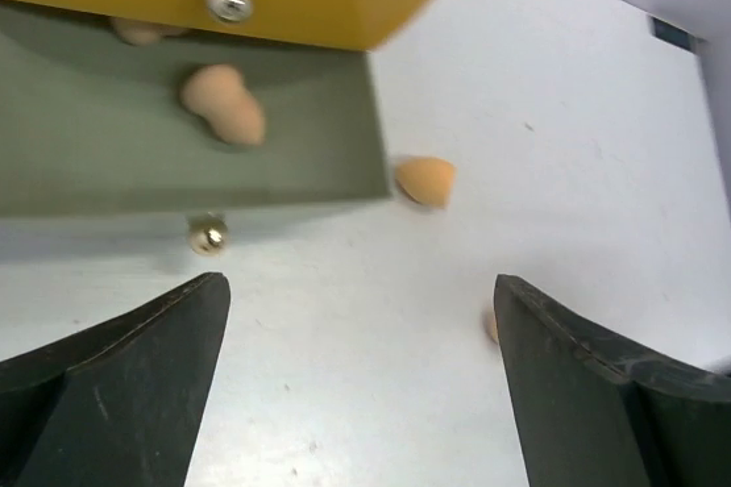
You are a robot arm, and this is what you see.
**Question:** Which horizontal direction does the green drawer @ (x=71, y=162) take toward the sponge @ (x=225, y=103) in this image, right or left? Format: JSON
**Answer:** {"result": "right"}

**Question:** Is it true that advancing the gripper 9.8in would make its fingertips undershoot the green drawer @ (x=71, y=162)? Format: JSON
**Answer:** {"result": false}

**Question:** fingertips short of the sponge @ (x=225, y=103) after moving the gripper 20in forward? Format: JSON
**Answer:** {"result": false}

